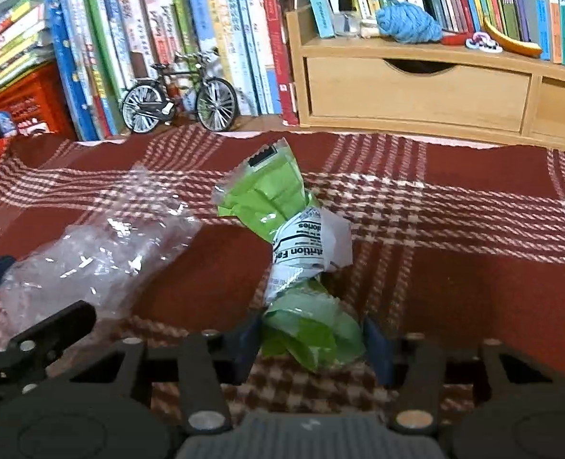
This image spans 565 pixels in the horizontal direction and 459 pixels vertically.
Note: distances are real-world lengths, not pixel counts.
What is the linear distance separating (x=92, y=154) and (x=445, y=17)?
44.7cm

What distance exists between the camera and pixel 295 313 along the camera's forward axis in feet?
0.43

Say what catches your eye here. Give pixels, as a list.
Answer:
- clear bag [91, 257]

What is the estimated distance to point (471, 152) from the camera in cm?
28.4

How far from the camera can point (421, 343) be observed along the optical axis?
86 millimetres

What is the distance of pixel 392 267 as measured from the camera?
204 millimetres

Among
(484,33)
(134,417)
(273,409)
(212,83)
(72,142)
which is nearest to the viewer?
(134,417)

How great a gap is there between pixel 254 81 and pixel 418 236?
281 millimetres

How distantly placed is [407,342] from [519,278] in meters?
0.14

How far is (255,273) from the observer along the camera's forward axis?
0.22 m

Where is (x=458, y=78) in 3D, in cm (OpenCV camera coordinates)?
(17.0, -15.0, 29.7)

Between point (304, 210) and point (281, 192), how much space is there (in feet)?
0.04

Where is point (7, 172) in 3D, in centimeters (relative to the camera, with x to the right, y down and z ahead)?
(-40.6, -8.3, 40.2)

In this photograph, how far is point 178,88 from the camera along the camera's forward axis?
42.5 cm

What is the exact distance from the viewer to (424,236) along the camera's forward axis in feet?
0.72

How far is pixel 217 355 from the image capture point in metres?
0.09

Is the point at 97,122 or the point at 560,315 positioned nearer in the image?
the point at 560,315

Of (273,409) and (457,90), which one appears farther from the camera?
(457,90)
